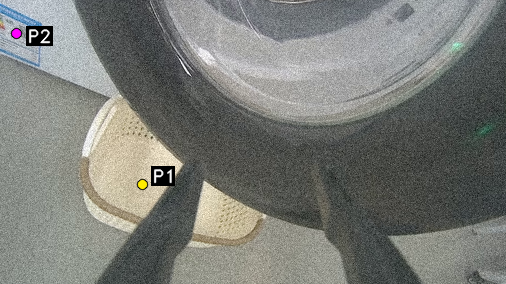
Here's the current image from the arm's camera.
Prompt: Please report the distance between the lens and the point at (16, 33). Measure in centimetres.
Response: 39.6 centimetres

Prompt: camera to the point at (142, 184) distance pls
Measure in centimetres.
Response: 50.8 centimetres

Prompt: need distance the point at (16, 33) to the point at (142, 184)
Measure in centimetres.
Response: 30.8 centimetres

